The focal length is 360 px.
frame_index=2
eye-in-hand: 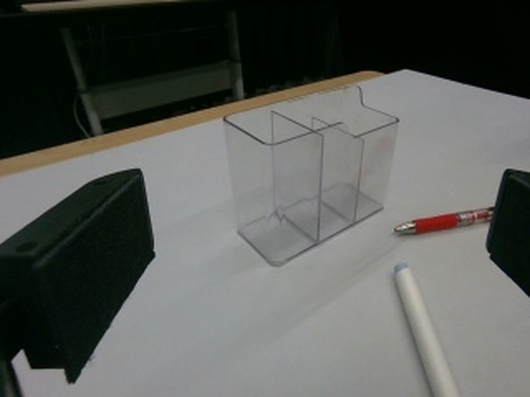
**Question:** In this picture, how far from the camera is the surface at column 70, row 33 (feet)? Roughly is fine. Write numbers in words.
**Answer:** Five feet.

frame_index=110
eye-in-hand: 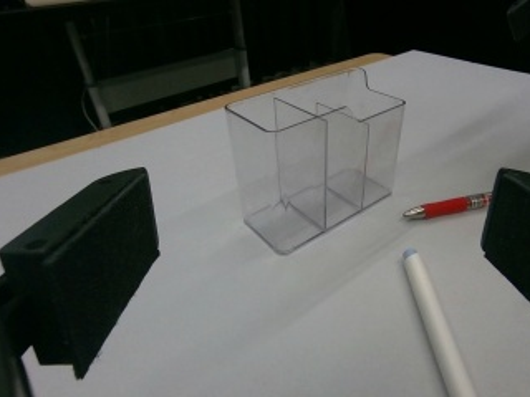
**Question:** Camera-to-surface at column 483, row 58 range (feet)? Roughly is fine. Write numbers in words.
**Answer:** Three feet.

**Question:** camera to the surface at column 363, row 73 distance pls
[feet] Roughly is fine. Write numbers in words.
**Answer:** One foot.

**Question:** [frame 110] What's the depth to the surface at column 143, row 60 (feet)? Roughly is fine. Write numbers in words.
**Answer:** Seven feet.

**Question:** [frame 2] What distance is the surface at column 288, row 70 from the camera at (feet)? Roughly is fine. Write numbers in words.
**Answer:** Nine feet.

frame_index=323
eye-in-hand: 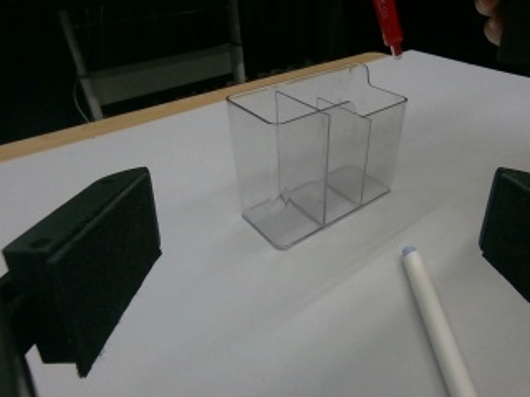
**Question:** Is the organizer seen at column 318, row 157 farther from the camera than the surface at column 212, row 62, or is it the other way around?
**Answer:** The surface at column 212, row 62.

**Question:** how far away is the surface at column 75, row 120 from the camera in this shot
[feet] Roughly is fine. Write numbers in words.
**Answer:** Six feet.

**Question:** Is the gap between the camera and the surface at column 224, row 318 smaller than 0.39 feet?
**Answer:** Nope.

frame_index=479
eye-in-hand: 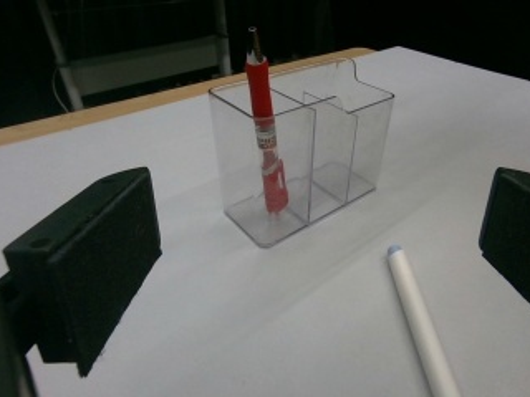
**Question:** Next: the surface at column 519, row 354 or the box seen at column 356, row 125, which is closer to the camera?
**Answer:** The surface at column 519, row 354.

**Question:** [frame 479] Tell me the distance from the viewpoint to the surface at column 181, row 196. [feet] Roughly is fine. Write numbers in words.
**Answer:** One foot.

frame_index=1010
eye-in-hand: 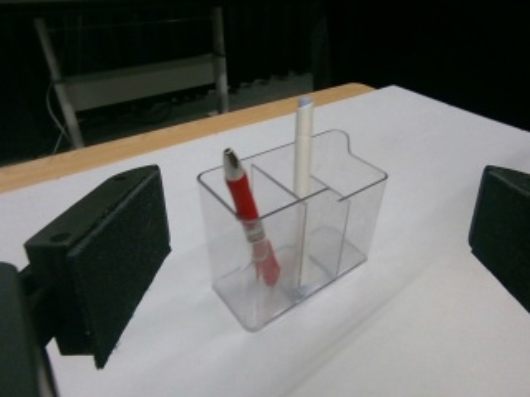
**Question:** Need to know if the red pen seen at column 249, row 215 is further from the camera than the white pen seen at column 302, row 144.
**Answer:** Nope.

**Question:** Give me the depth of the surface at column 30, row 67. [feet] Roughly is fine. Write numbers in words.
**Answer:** Five feet.

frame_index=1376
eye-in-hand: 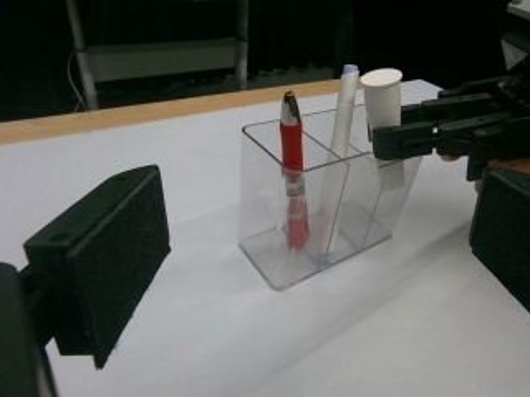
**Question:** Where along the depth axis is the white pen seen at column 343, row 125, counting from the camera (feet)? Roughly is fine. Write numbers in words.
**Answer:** One foot.

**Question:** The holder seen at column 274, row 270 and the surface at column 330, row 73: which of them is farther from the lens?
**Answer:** The surface at column 330, row 73.

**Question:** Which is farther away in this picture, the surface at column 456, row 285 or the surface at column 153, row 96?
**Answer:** The surface at column 153, row 96.

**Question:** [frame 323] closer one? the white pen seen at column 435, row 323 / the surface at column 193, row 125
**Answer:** The white pen seen at column 435, row 323.

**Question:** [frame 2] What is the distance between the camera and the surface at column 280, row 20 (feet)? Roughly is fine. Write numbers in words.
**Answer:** Eight feet.

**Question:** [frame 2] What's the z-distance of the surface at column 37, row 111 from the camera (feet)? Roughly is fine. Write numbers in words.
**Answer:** Six feet.

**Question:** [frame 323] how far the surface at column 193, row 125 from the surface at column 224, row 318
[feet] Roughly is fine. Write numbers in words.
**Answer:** One foot.

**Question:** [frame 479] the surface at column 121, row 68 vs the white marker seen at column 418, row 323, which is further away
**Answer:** The surface at column 121, row 68.

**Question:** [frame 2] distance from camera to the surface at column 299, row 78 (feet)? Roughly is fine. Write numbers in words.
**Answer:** Nine feet.

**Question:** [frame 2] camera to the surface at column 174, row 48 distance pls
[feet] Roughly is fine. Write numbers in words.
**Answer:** Seven feet.

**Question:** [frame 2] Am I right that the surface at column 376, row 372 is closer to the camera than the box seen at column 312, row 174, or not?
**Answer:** Yep.

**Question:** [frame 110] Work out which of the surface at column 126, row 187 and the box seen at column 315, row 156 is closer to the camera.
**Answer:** The surface at column 126, row 187.

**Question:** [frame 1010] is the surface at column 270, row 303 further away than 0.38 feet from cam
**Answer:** Yep.

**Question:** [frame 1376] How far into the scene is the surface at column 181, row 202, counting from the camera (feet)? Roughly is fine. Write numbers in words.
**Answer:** One foot.

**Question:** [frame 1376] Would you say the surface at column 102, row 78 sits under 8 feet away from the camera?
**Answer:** Yep.

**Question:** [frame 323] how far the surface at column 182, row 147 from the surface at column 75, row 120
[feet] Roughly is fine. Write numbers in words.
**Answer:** Five feet.

